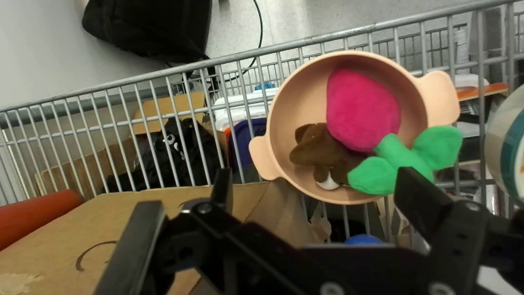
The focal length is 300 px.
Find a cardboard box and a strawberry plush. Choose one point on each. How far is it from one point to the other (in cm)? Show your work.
Cardboard box: pixel (60, 235), depth ≈ 26.1 cm
Strawberry plush: pixel (362, 108), depth ≈ 21.3 cm
Difference across the image ≈ 26.7 cm
Depth difference = 26.1 - 21.3 = 4.8 cm
Straight-line distance = sqrt(difference across the image^2 + depth difference^2) = sqrt(26.7^2 + 4.8^2) = 27.1 cm
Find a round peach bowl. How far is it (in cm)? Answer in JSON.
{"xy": [282, 100], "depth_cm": 23.8}
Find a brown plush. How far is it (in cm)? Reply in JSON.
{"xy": [323, 152], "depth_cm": 22.4}
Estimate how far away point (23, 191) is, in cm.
52.5
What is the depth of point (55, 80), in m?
0.626
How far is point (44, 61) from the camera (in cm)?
61.0
